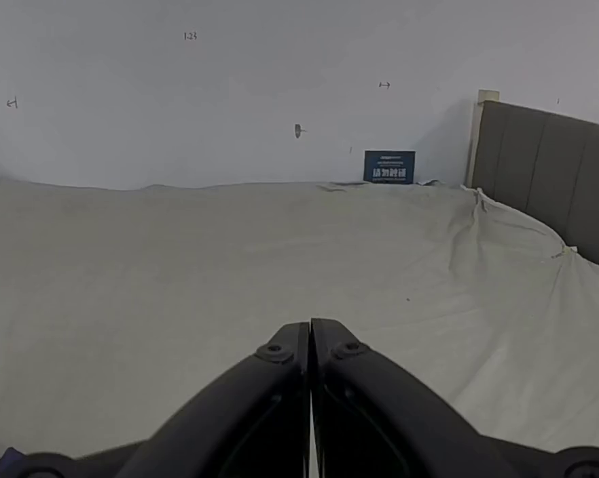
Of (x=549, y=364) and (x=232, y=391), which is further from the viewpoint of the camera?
(x=549, y=364)

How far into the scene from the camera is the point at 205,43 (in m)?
1.010

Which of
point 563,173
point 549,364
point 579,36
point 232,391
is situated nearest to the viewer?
point 232,391

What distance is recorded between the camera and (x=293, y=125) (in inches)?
45.10

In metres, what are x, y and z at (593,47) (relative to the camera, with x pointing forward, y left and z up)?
(1.118, -1.202, 0.709)

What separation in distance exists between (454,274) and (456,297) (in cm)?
7.7

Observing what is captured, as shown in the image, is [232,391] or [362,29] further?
[362,29]

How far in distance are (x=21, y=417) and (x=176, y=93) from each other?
96.8 centimetres

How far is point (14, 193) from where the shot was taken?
985 mm

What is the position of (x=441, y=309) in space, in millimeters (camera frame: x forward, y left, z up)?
(601, -227, -121)

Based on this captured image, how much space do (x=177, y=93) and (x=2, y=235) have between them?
645mm

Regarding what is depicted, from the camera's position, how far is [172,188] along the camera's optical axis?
111.2 centimetres

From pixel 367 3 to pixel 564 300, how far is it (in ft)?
3.191

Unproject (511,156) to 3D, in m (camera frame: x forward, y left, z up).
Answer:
(0.944, -0.585, 0.208)

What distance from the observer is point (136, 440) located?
37.4 centimetres

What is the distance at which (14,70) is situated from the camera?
96.5 centimetres

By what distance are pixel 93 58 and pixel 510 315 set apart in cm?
125.8

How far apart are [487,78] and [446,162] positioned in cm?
33.0

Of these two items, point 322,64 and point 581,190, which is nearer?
point 581,190

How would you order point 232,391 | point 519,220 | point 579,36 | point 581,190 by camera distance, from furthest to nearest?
point 579,36 > point 519,220 > point 581,190 > point 232,391

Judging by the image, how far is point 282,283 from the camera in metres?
0.670

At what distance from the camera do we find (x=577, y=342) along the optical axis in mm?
485

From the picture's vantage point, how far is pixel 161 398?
0.434 metres
